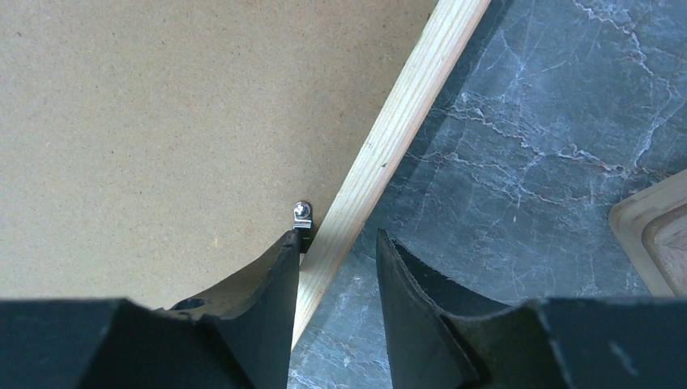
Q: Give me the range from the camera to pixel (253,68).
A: about 14.2cm
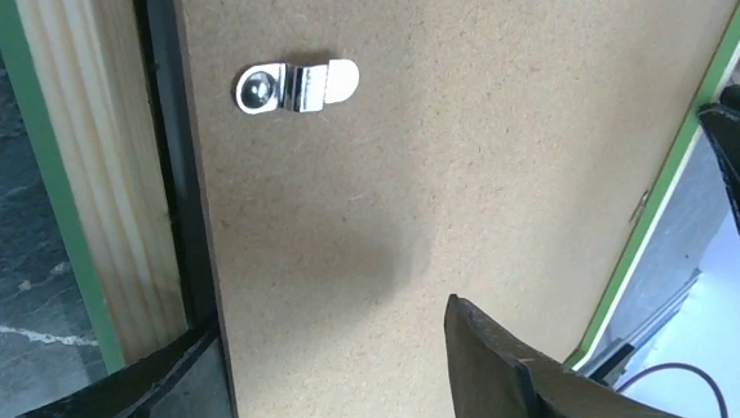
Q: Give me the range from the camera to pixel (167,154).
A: about 10.0cm
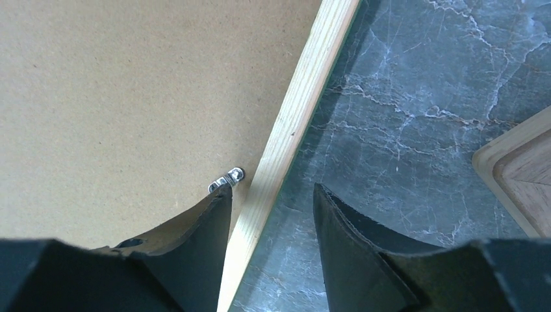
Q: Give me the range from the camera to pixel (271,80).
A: about 14.6cm
